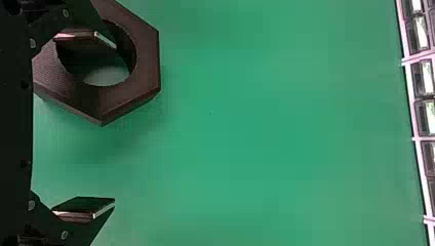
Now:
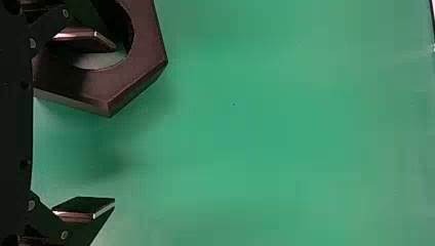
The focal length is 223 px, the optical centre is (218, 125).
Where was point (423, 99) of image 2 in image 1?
[392, 109]
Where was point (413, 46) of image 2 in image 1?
[383, 60]
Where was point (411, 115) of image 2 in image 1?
[381, 123]
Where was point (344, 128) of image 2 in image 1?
[316, 135]
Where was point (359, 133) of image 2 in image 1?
[331, 140]
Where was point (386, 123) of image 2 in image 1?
[357, 131]
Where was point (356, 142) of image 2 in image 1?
[328, 149]
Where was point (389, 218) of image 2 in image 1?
[359, 220]
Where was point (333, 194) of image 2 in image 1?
[306, 196]
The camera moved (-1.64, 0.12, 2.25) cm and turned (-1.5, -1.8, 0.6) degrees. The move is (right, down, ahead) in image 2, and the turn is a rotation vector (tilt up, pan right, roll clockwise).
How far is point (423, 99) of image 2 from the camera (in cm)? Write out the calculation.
In image 1: (392, 109)
Lens distortion: small
With the camera's turn undone = (392, 109) rotated by (1.5, 1.8, -0.6) degrees = (404, 101)
Disparity in x = 404 - 423 = -19 px
Pixels from centre = 404 - 218 = 186 px
Depth = (focal length · move right - pixels from centre · move ahead) / disparity = (223 · (-1.64) - 186 · 2.25) / (-19) = (-365.72 - 418.5) / (-19) = -784.22 / (-19) = 41.3 cm
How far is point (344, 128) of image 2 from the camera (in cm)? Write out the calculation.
In image 1: (316, 135)
Lens distortion: small
With the camera's turn undone = (316, 135) rotated by (1.5, 1.8, -0.6) degrees = (324, 128)
Disparity in x = 324 - 344 = -20 px
Pixels from centre = 324 - 218 = 106 px
Depth = (focal length · move right - pixels from centre · move ahead) / disparity = (223 · (-1.64) - 106 · 2.25) / (-20) = (-365.72 - 238.5) / (-20) = -604.22 / (-20) = 30.2 cm
